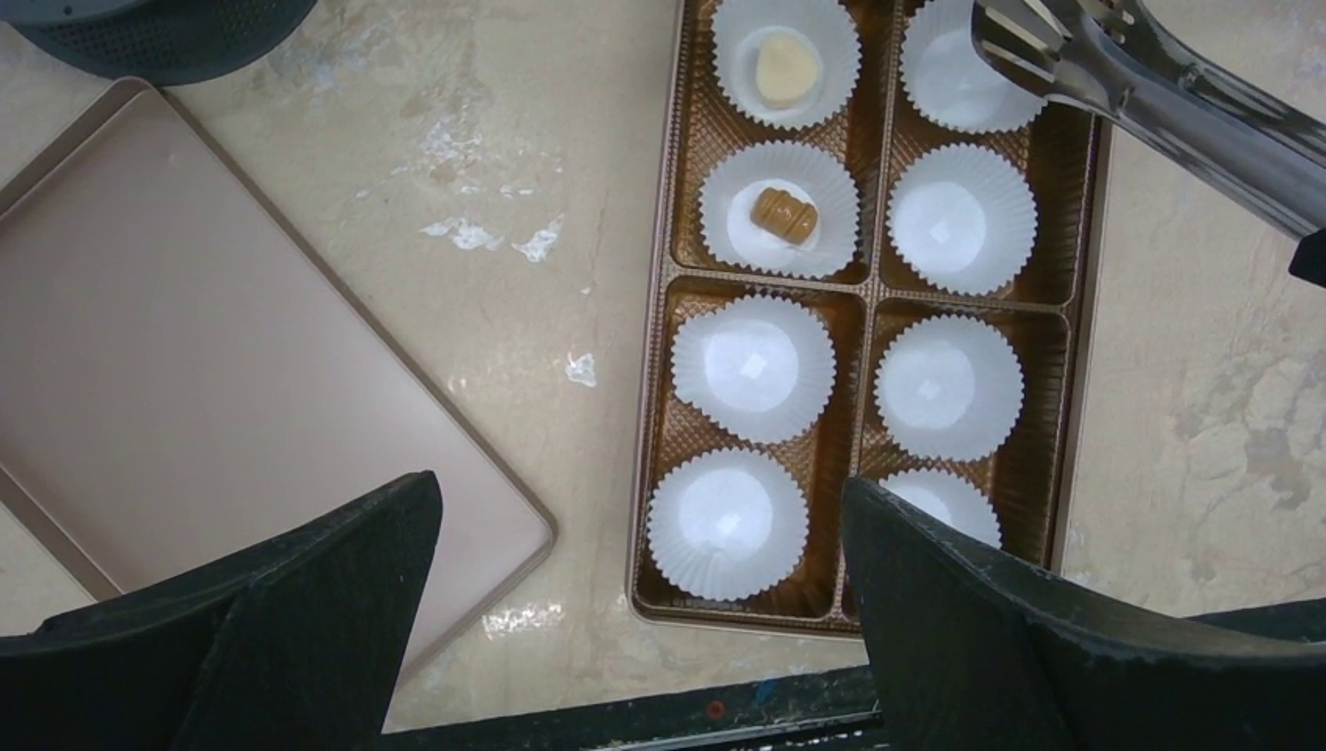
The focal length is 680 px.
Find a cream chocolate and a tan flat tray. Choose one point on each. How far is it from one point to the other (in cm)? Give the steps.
Cream chocolate: pixel (787, 68), depth ≈ 33.3 cm
Tan flat tray: pixel (188, 360), depth ≈ 35.3 cm
Offset in the image plane ≈ 34.5 cm
Depth offset = 35.3 - 33.3 = 2.0 cm
Distance = √(offset in the image plane² + depth offset²) = √(34.5² + 2.0²) = 34.6 cm
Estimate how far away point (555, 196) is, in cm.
35.3
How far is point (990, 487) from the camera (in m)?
0.348
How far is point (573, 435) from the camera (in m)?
0.358
